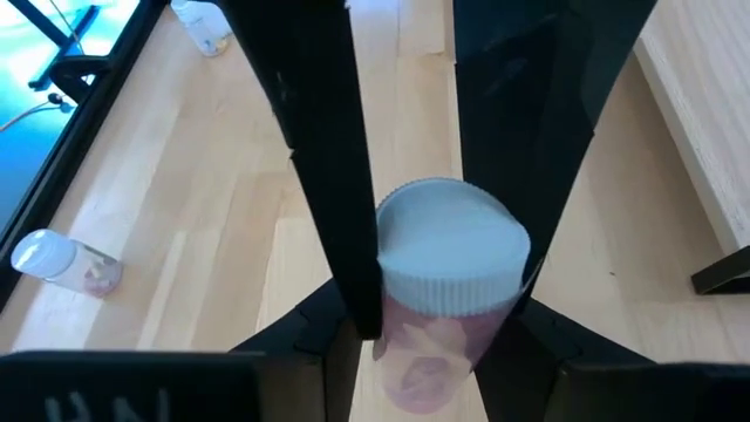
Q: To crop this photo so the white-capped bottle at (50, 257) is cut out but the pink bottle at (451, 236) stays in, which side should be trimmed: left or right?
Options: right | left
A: left
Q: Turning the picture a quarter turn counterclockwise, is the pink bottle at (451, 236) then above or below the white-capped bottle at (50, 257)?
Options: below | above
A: above
